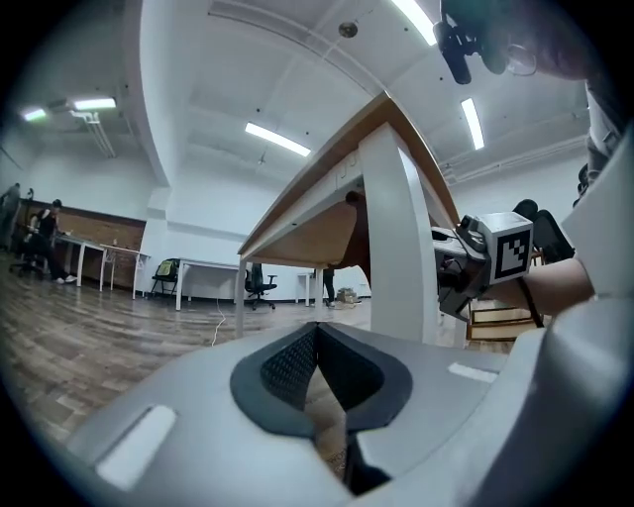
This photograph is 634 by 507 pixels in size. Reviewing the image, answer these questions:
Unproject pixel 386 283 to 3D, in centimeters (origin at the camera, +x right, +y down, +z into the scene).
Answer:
(6.4, 3.0, 12.3)

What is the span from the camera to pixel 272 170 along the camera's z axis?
325.6 cm

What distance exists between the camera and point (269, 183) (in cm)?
349.3

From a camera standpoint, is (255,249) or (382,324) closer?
(382,324)

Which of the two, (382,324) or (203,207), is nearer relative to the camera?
(382,324)

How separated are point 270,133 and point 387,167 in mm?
2724

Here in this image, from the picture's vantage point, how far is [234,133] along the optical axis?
2323 mm

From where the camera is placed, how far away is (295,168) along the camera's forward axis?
3464 millimetres

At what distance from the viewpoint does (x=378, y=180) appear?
141 millimetres

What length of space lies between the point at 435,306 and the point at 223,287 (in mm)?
3307

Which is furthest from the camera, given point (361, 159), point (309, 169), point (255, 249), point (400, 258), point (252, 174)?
point (252, 174)

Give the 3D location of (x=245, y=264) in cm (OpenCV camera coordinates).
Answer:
(-50.2, 11.0, 101.7)

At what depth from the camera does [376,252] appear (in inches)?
5.37

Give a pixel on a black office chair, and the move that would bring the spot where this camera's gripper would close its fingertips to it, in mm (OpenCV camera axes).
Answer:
(261,286), offset (-980, 618, 2464)

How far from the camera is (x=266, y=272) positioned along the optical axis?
3.23 m

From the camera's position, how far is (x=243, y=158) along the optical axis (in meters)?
2.78

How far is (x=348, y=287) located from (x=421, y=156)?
4552 mm

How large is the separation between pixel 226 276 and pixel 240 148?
9.138 ft
